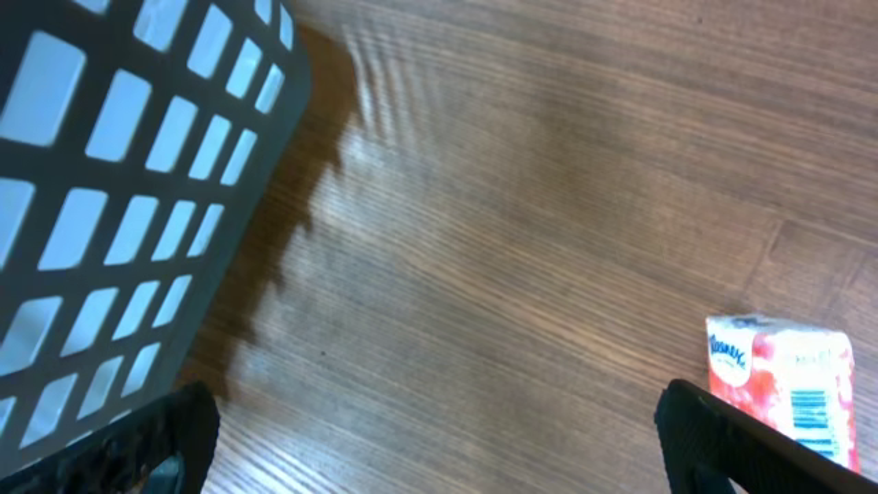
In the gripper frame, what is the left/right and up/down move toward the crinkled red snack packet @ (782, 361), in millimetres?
Move 127 mm right and 37 mm down.
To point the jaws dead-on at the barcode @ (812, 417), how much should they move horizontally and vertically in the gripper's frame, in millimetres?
Move 135 mm right and 53 mm down.
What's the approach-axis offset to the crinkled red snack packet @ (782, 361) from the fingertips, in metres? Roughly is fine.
Still 0.06 m.
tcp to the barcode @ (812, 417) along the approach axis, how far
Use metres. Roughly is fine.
About 0.05 m.
